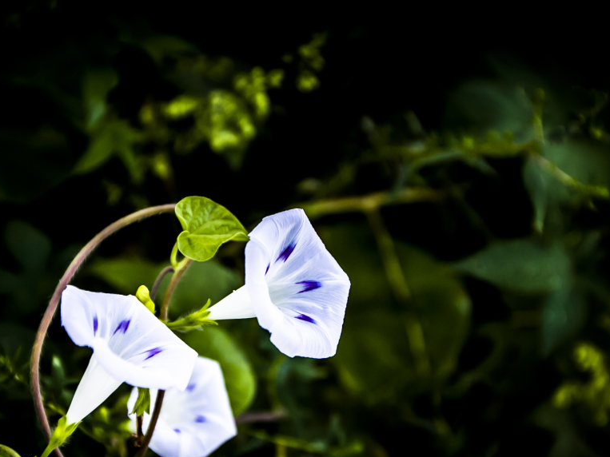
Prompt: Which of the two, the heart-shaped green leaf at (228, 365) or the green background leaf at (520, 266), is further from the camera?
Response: green background leaf

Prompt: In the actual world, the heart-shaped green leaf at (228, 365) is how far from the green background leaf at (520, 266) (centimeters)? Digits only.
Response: 11.5

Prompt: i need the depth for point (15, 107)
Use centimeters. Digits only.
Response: 17.9

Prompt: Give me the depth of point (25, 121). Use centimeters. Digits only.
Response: 18.1

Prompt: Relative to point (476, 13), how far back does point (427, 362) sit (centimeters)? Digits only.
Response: 3.7

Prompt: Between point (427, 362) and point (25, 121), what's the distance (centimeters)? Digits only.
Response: 17.9

